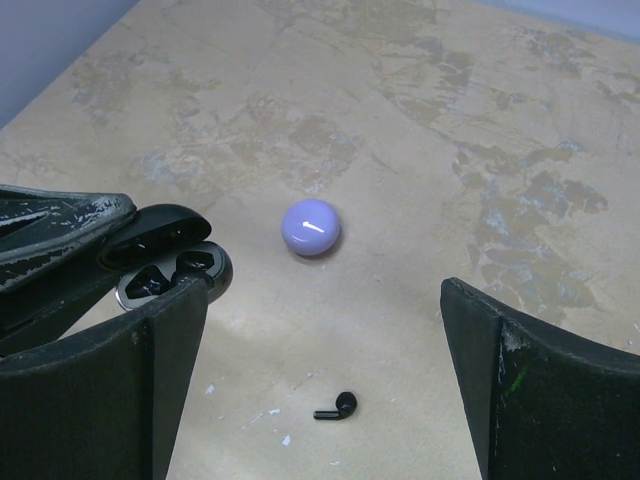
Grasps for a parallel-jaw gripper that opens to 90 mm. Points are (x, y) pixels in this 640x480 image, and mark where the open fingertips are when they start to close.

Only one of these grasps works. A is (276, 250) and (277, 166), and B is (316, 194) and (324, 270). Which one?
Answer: B

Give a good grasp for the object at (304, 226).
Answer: [[274, 247], [350, 216]]

